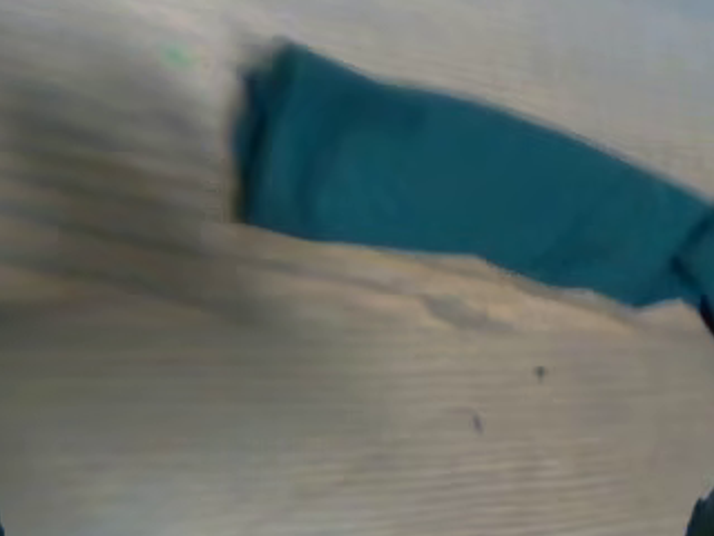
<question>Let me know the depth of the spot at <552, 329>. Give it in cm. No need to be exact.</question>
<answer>30 cm</answer>
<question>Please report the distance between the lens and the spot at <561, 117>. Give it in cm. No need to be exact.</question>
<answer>35 cm</answer>
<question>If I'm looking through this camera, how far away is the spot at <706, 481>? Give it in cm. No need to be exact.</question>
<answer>31 cm</answer>
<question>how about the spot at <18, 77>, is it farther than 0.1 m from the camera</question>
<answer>yes</answer>
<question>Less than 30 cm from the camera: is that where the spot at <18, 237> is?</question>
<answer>yes</answer>
